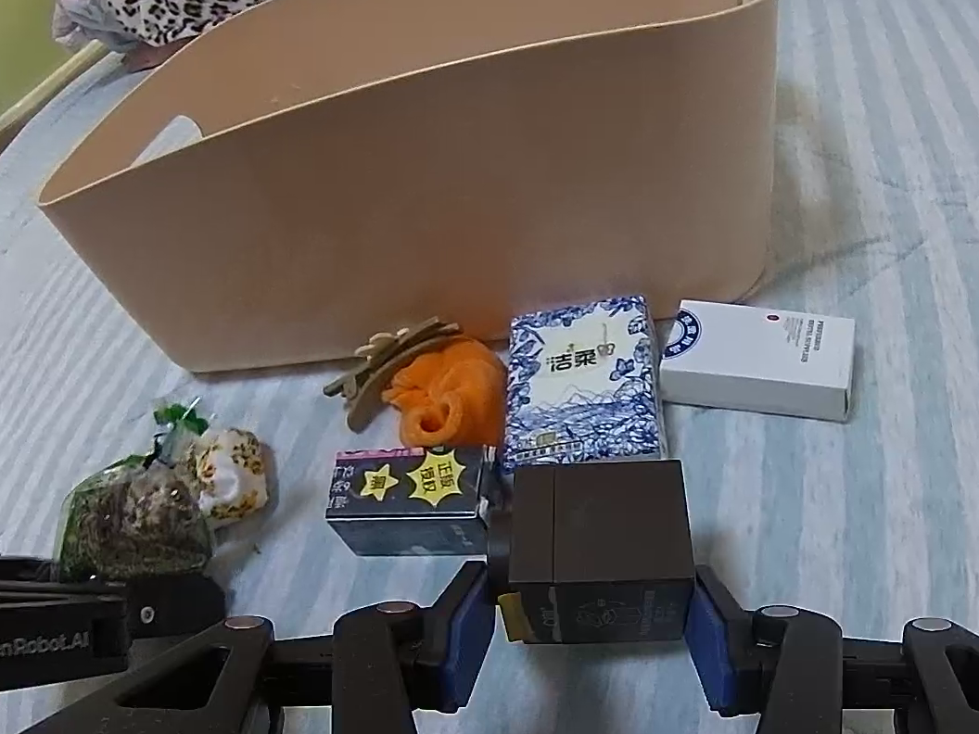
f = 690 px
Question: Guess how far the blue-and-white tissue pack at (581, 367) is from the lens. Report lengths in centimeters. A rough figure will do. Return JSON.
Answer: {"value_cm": 21}

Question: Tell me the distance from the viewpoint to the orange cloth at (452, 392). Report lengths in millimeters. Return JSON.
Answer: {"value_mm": 210}

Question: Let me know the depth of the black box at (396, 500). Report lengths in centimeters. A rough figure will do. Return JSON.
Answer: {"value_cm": 19}

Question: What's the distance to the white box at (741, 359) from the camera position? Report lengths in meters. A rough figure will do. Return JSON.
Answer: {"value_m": 0.21}

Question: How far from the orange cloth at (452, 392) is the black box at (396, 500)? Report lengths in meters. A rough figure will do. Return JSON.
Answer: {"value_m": 0.04}

